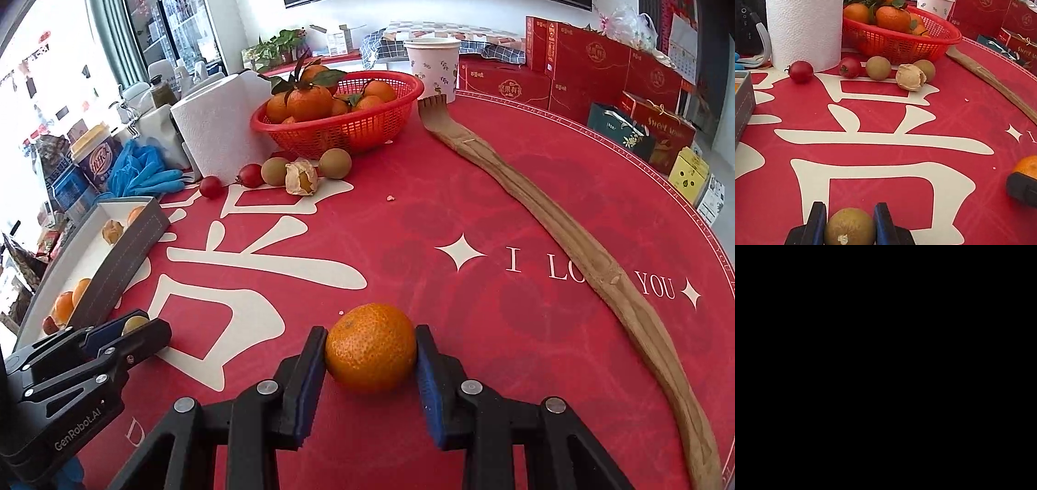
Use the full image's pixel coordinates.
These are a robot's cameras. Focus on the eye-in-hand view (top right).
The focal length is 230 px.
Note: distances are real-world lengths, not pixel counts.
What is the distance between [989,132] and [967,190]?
84 mm

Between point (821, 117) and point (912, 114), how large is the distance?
0.08 metres

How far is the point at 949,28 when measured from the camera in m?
0.30

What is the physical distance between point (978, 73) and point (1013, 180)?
192mm

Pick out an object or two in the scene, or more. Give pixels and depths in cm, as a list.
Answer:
- round brown-green fruit [850, 234]: 9.1 cm
- tangerine [1034, 169]: 14.6 cm
- paper roll [803, 20]: 18.2 cm
- husked fruit [910, 77]: 21.4 cm

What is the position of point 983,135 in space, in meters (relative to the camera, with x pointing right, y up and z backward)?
(0.095, -0.010, -0.206)

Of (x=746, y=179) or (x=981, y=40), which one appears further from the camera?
(x=981, y=40)

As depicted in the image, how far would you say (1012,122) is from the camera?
0.24 metres

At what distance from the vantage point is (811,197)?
12.5cm

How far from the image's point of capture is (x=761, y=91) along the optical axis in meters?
0.19

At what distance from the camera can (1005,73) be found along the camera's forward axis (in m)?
0.35

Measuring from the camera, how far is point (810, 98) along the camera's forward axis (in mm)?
192

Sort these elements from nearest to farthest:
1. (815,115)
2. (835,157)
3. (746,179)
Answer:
(746,179)
(835,157)
(815,115)

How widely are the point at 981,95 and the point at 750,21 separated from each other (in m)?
0.28

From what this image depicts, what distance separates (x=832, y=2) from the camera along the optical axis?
188 mm

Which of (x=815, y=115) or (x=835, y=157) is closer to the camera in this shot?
(x=835, y=157)

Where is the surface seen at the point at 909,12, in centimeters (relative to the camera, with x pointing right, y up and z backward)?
(4.3, 17.8, -33.3)

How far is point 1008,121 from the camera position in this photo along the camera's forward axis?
0.781 ft
